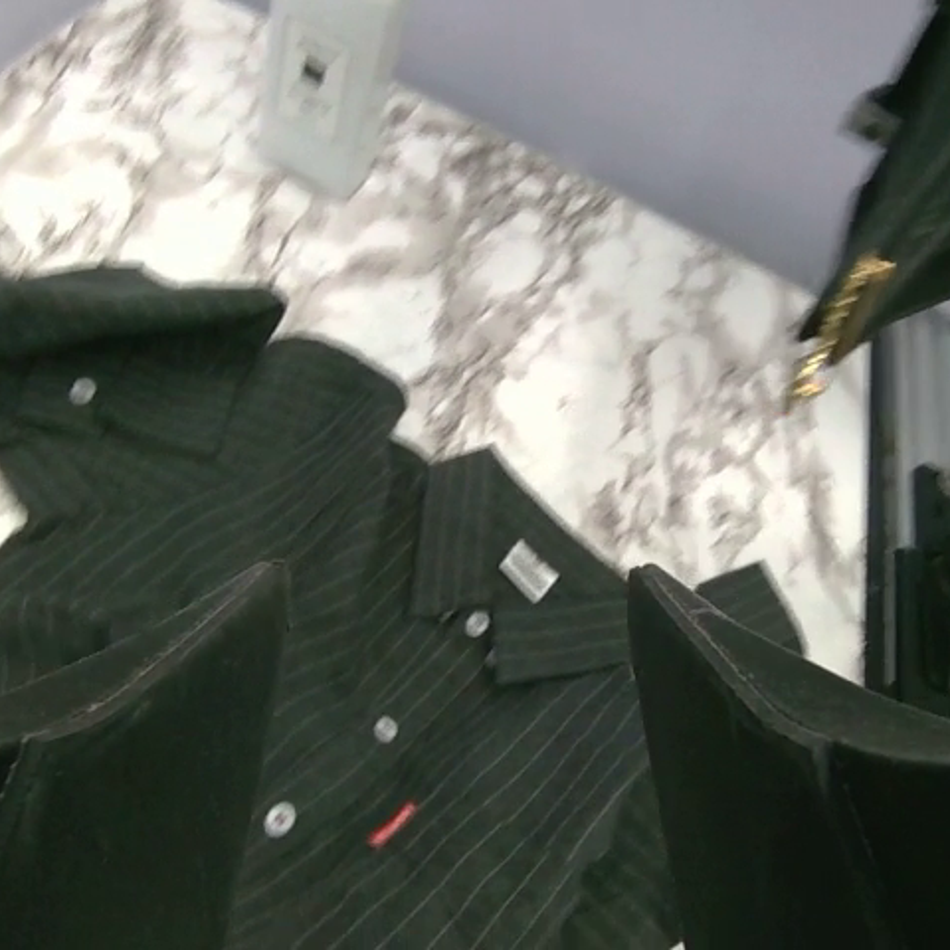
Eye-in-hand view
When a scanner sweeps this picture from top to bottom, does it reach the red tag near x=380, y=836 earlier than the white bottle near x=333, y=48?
no

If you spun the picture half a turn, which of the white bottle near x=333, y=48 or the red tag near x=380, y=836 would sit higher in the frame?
the red tag

